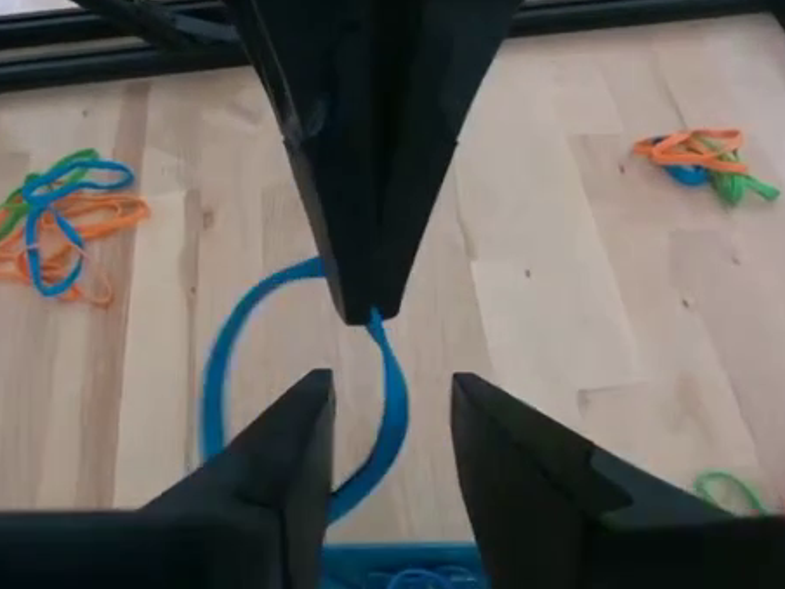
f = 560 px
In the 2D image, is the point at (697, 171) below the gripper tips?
no

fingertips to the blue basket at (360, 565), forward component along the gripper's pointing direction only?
about 0.121 m

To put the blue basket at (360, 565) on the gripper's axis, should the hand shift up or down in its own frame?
down

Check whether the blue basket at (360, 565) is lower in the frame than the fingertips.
yes

